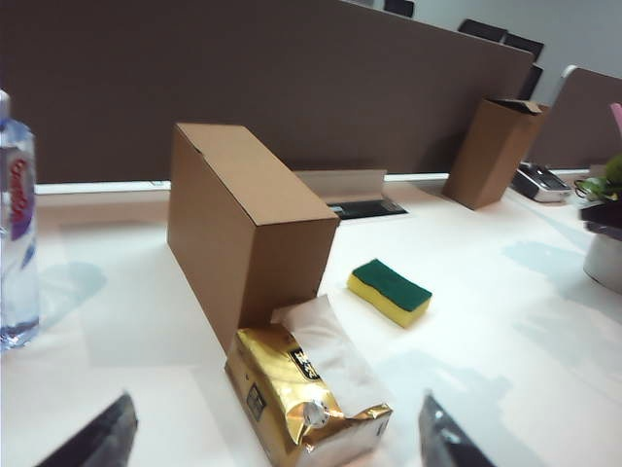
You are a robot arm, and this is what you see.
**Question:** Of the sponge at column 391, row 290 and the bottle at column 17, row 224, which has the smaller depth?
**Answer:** Going with the bottle.

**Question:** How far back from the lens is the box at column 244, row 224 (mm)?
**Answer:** Estimated at 395 millimetres.

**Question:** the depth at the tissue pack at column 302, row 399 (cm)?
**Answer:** Somewhere near 37.1 centimetres.

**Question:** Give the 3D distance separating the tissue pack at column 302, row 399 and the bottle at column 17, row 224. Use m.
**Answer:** Just about 0.270 metres.

